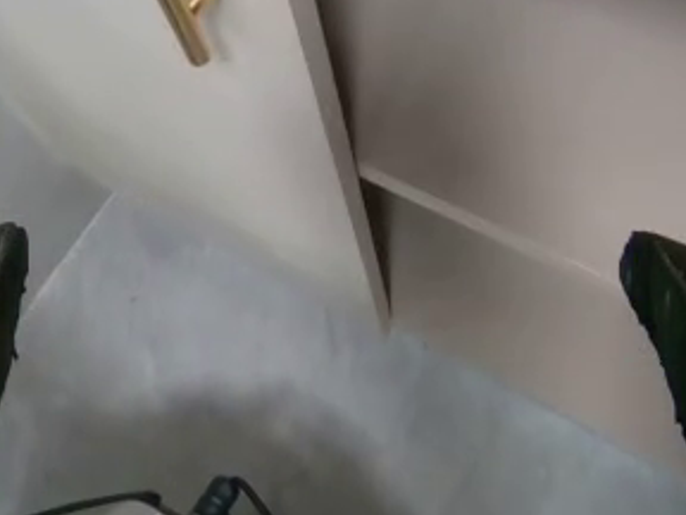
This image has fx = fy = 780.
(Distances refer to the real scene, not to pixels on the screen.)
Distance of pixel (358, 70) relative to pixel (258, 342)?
Just about 44.2 centimeters.
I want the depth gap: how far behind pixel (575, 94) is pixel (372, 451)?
Pixel (372, 451) sits 33.0 centimeters further back.
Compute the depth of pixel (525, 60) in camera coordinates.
I'd estimate 51.7 centimeters.
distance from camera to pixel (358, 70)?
That's 53.6 centimeters.
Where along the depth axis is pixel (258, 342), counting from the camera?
It's about 90.0 centimeters away.
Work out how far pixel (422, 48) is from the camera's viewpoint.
53.2 centimeters, roughly.
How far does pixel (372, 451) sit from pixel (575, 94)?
About 46.7 centimeters, straight-line.
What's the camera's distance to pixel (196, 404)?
It's roughly 89.4 centimeters from the lens.
